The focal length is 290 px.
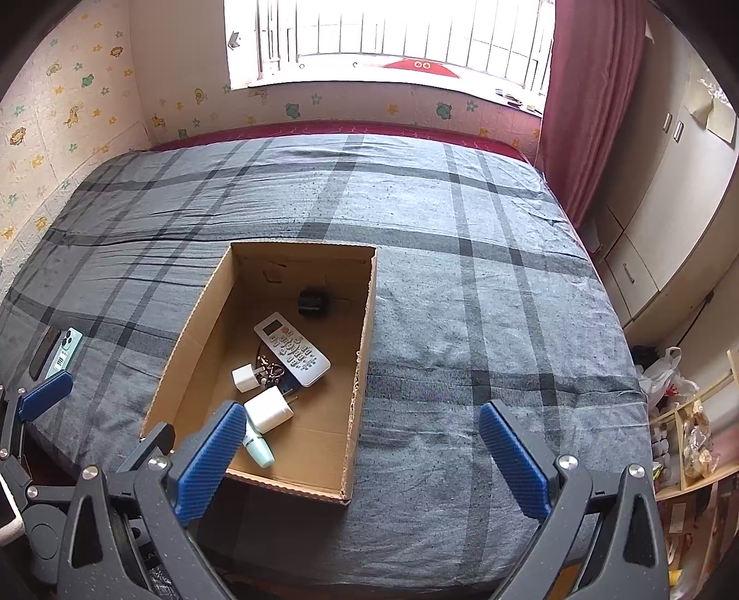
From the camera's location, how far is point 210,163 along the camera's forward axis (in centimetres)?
76.1

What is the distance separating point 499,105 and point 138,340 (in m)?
1.520

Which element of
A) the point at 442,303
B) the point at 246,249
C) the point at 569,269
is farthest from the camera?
the point at 569,269

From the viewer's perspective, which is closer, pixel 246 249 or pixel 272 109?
pixel 246 249

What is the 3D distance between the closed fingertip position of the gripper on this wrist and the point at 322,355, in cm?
24.5

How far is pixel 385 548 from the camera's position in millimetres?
248

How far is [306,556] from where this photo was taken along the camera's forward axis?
238 mm

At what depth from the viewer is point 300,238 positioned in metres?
0.538

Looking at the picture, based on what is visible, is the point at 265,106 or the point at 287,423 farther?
the point at 265,106

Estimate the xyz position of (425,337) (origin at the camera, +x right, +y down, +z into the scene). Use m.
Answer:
(0.091, 0.025, 0.416)

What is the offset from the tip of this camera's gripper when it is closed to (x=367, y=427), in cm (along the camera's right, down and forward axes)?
(0.3, 9.7, 21.0)

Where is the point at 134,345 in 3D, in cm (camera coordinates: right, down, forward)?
(-41.3, 4.4, 38.9)

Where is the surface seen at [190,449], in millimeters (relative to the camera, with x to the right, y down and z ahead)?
(-56, 42, 73)

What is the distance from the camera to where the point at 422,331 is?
0.424m

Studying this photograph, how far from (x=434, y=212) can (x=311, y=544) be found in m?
0.654

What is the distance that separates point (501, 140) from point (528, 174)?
0.490m

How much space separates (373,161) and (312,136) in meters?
0.292

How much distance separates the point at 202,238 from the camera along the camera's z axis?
559mm

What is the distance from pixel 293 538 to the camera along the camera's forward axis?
9.87 inches

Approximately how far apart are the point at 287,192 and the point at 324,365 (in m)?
0.495

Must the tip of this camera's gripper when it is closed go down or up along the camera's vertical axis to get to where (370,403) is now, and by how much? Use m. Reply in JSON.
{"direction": "down", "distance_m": 0.070}

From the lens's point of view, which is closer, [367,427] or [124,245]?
[367,427]

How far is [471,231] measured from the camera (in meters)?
0.572

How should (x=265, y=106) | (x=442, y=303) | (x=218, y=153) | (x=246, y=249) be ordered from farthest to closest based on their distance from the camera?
(x=265, y=106)
(x=218, y=153)
(x=442, y=303)
(x=246, y=249)

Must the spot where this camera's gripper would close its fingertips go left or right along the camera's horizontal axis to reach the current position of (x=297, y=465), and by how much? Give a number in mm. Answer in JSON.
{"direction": "left", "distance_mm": 82}

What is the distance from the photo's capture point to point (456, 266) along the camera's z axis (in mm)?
508

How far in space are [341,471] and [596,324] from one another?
0.527m
